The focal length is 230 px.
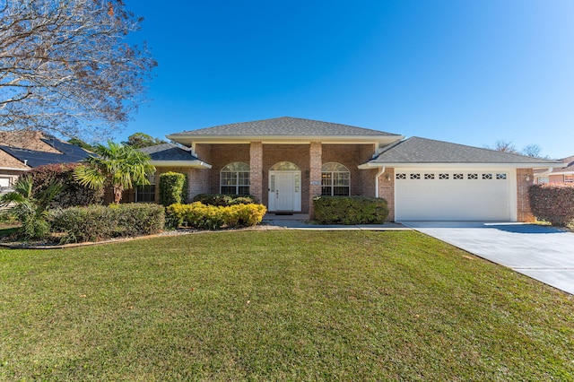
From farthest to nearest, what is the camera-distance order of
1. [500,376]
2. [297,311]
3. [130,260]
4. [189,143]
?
1. [189,143]
2. [130,260]
3. [297,311]
4. [500,376]

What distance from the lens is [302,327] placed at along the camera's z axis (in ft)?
8.82

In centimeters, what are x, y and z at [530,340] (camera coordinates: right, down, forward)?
(268, 164, 251)

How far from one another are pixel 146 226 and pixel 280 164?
7.88 m

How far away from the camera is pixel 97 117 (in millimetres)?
8891

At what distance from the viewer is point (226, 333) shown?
101 inches

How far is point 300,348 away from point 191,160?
397 inches

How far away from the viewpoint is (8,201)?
23.3 ft

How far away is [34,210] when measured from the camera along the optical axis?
273 inches

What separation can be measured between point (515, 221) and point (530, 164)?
2592 mm

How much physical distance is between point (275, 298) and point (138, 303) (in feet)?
6.36

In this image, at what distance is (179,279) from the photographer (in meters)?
4.06

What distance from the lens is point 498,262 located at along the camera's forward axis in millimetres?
4988

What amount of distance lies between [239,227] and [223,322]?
6.27 metres

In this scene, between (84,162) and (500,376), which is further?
(84,162)

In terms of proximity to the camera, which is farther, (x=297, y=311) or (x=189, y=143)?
(x=189, y=143)

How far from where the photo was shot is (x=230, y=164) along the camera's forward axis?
1364 centimetres

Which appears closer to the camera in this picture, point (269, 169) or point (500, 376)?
point (500, 376)

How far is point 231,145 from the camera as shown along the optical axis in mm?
13477

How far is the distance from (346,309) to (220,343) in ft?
5.44

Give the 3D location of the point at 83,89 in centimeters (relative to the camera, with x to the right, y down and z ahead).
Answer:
(-692, -347, 777)

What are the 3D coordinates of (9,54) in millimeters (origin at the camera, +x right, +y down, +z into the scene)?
(-7469, -3680, 6137)

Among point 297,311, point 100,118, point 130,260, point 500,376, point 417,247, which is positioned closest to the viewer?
point 500,376
